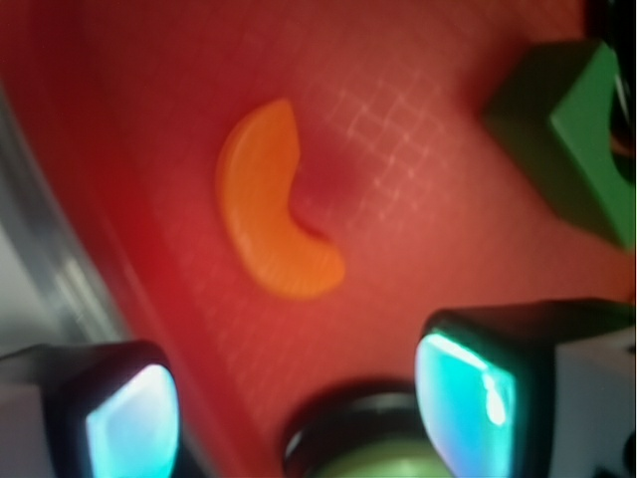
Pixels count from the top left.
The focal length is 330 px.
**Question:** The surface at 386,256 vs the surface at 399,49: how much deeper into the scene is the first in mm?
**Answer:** about 25 mm

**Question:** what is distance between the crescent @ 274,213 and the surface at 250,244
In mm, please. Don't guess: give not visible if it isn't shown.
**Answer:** about 12 mm

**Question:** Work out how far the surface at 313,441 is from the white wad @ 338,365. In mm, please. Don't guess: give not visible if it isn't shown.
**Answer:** not visible

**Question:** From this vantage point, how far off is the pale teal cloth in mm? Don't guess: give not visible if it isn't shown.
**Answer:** not visible

